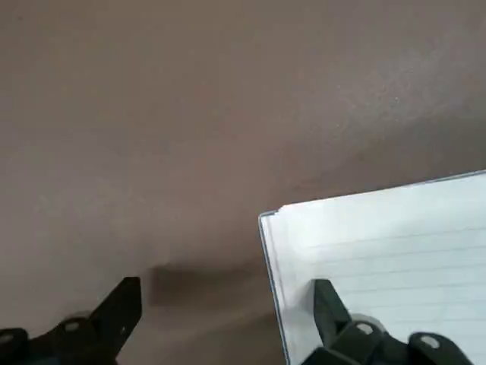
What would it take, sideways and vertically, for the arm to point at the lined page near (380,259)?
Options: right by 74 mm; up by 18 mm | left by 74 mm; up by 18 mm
right by 74 mm; up by 18 mm
